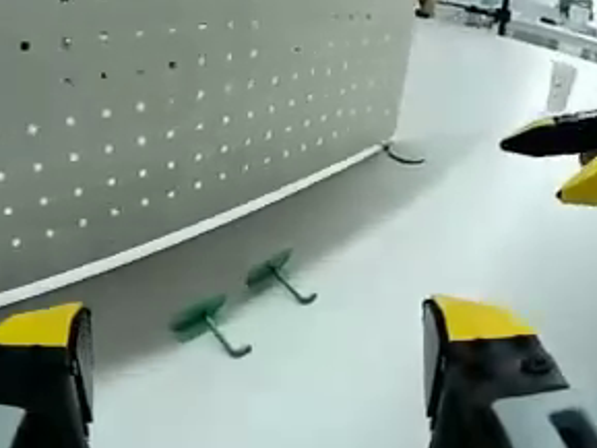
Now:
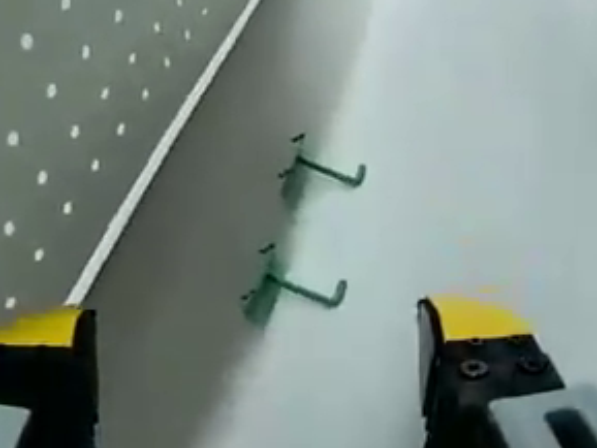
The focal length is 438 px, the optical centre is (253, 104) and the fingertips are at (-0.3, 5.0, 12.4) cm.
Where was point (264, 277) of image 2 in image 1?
[200, 316]
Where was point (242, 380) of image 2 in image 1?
[144, 369]
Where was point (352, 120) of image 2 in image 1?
[330, 267]
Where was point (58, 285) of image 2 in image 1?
[45, 262]
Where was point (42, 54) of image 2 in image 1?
[108, 125]
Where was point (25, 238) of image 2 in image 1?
[43, 217]
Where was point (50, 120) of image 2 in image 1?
[97, 164]
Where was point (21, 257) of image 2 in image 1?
[33, 226]
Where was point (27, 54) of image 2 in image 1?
[99, 120]
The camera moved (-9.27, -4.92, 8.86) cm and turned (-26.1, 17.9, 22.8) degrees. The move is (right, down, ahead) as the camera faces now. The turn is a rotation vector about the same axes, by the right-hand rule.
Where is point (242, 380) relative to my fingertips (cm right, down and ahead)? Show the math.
In image 1: (144, 369)
Lens distortion: large, but it has little effect on this depth
Without the rotation = (144, 369) rotated by (26.1, -17.9, -22.8) degrees = (88, 202)
Shift in y = 202 − 380 = -178 px
Pixels from centre = 202 − 104 = 98 px
Depth = (focal length × move down − pixels from centre × move ahead) ÷ shift = (438 × (-4.92) − 98 × 8.86) ÷ (-178) = (-2154.96 − 868.28) ÷ (-178) = -3023.24 ÷ (-178) = 17.0 cm
Right of the camera ≈ -0.5 cm
Down from the camera ≈ 12.6 cm
From the fingertips = (right, down, depth) − fingertips = (-0.5, 12.6, 17.0) − (-0.3, 5.0, 12.4) = (-0.2, 7.6, 4.6) cm
Between the fingers? no
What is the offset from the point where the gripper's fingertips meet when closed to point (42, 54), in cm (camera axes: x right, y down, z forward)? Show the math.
In image 1: (108, 125)
Lens distortion: too large to triangulate
Estimated depth ≈ 15.2 cm
Right of the camera ≈ -8.0 cm
Down from the camera ≈ -1.9 cm
From the fingertips = (right, down, depth) − fingertips = (-8.0, -1.9, 15.2) − (-0.3, 5.0, 12.4) = (-7.7, -6.9, 2.8) cm
Between the fingers? no
